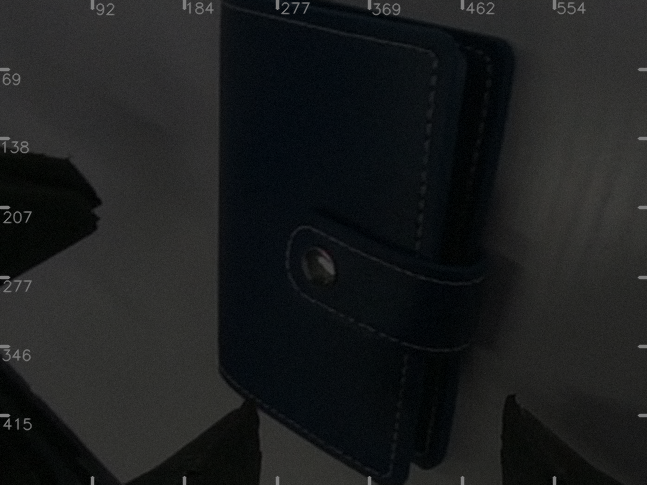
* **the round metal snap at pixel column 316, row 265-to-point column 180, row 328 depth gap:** 9.4 centimeters
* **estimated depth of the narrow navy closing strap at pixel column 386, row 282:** 15.0 centimeters
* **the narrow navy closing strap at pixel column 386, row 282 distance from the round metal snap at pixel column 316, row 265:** 2.0 centimeters
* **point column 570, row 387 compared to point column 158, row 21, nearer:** point column 570, row 387
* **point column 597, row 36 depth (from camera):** 12.7 centimeters
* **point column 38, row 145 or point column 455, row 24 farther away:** point column 38, row 145
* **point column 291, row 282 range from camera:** 17.4 centimeters
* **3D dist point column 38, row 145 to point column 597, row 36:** 24.0 centimeters
